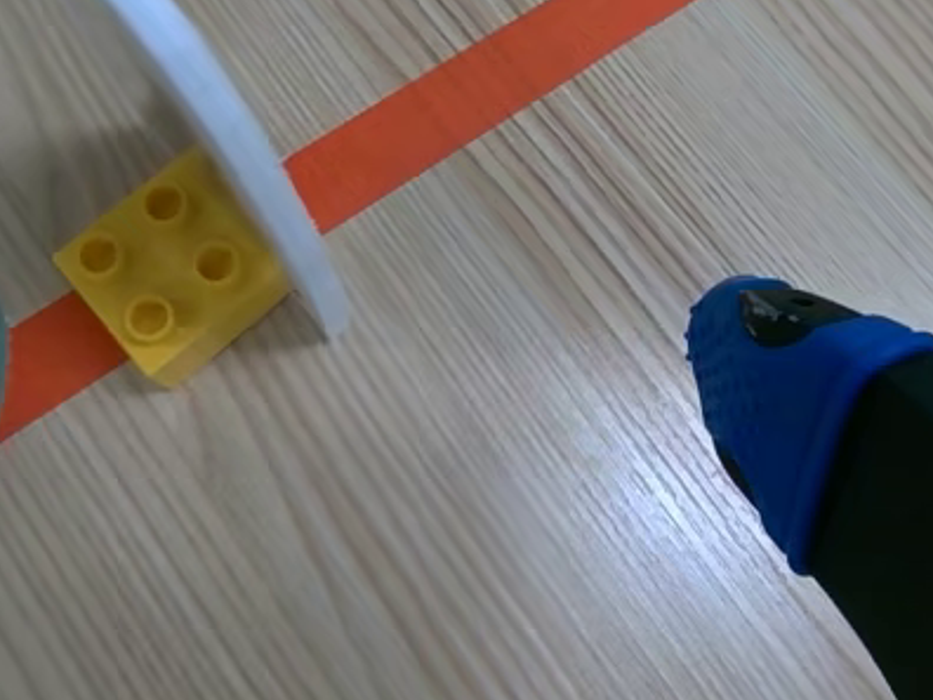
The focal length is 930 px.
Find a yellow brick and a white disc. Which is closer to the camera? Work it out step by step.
Yellow brick: at (170, 267), depth ≈ 17.9 cm
White disc: at (175, 53), depth ≈ 10.3 cm
Compare the depths: 10.3 < 17.9
Closer to the camera: white disc
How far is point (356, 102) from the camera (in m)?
0.215
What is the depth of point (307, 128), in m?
0.212
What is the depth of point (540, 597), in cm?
18.7
